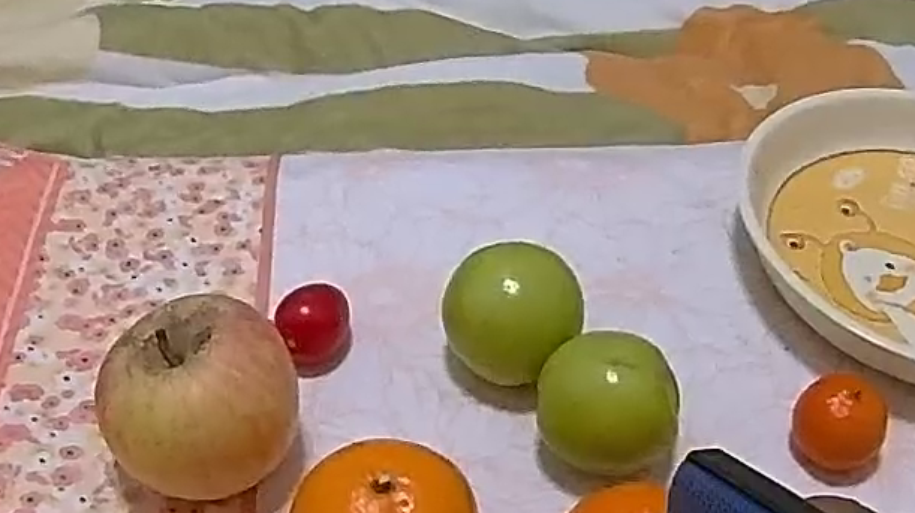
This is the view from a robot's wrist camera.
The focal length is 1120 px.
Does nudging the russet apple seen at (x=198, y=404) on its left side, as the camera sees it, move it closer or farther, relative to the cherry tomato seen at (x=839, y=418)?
Closer
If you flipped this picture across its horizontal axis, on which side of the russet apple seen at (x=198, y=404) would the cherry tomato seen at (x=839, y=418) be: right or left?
Right
